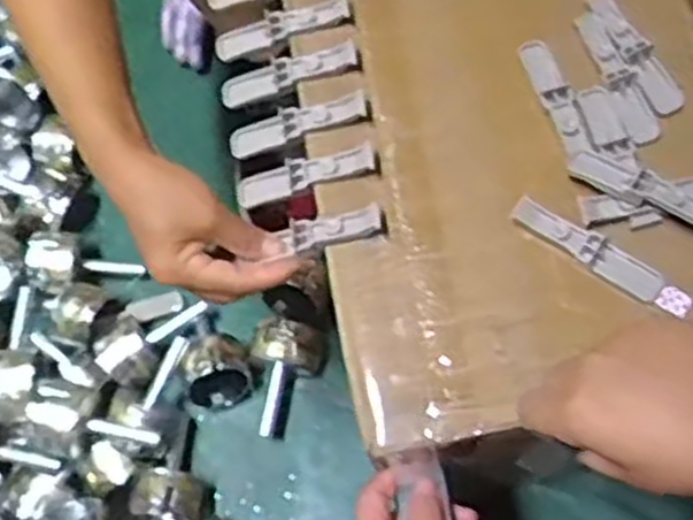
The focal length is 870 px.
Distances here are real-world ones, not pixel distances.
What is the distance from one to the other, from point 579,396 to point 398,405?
0.14 m

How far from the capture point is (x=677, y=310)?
523 millimetres

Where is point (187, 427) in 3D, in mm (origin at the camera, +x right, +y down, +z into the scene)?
(-148, 157, 824)

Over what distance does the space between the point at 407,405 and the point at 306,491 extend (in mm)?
329

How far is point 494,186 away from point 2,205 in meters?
0.54

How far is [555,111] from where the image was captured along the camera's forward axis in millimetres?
566

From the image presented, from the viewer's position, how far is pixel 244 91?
0.62m

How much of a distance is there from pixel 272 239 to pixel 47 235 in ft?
1.25

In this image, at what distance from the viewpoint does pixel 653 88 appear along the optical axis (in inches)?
22.57

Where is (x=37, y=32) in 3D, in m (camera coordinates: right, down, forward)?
(-0.184, -0.136, 0.530)

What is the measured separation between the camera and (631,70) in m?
0.57

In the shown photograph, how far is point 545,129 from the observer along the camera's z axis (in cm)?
56.7

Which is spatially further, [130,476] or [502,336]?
[130,476]

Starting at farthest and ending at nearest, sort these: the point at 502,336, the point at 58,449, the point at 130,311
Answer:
the point at 130,311 > the point at 58,449 > the point at 502,336

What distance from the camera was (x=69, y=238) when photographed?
2.825ft

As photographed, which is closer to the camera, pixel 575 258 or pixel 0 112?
pixel 575 258

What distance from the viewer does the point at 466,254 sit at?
0.55m

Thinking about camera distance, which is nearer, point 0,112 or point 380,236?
point 380,236

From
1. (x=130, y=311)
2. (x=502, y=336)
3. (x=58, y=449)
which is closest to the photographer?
(x=502, y=336)

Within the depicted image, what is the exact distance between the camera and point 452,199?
0.57m

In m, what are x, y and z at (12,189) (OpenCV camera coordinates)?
(-0.330, -0.070, 0.877)

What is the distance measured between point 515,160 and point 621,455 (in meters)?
0.23

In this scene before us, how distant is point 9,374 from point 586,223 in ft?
1.62
